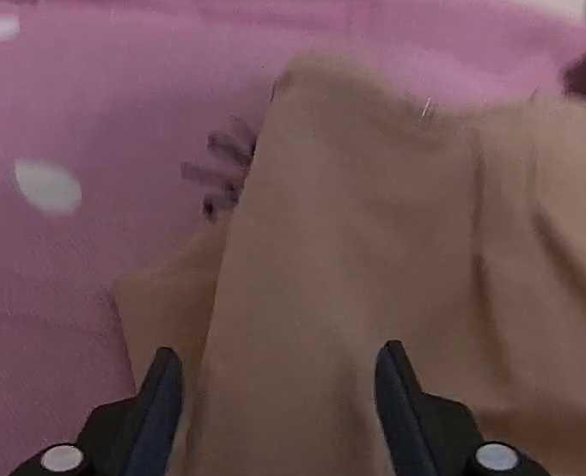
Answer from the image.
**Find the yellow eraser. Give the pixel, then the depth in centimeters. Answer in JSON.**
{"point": null, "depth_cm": null}

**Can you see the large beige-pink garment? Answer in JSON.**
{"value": true}

